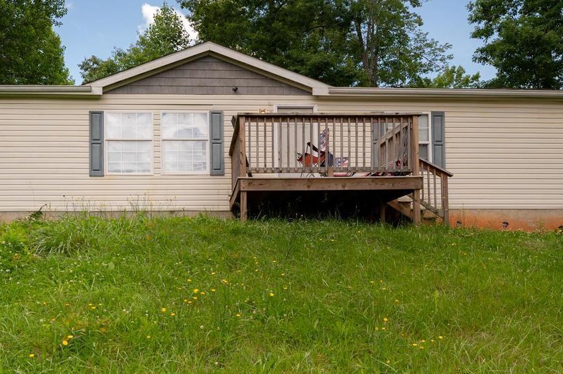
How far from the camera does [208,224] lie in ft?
25.9

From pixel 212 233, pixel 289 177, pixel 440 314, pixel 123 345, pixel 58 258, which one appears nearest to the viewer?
pixel 123 345

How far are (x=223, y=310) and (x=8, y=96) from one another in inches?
368

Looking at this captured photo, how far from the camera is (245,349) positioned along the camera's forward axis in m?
3.35

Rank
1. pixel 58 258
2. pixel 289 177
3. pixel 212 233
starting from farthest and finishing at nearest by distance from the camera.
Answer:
pixel 289 177 → pixel 212 233 → pixel 58 258

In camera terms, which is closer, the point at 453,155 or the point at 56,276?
the point at 56,276

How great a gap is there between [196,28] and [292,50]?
4.36 metres

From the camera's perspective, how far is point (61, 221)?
758 cm

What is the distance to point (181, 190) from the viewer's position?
11.1 metres

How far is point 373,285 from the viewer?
4.97 meters

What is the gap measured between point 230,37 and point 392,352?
759 inches

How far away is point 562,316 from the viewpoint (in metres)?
4.36

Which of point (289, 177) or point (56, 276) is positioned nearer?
point (56, 276)

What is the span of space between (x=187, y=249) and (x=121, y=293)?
5.79ft

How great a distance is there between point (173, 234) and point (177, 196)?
4287 mm

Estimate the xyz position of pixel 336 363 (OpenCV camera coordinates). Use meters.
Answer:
(0.35, 1.21, 3.25)

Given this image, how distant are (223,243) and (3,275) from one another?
8.77 ft

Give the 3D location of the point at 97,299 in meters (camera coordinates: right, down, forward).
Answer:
(-1.62, 0.99, 4.07)

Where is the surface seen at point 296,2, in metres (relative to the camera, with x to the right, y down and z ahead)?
(0.42, -7.41, 21.85)

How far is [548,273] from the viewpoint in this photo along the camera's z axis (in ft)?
18.8

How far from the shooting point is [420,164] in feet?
30.8

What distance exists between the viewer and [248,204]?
10.2 meters

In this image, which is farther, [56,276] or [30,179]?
[30,179]
